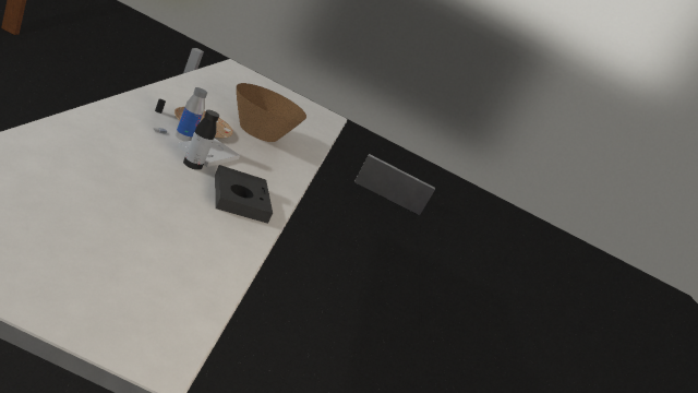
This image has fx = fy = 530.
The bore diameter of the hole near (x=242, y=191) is 5.2 centimeters.
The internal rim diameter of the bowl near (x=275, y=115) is 21.5 centimeters.
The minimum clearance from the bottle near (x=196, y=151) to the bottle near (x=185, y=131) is 9.1 centimeters.
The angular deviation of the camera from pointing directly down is 69 degrees.
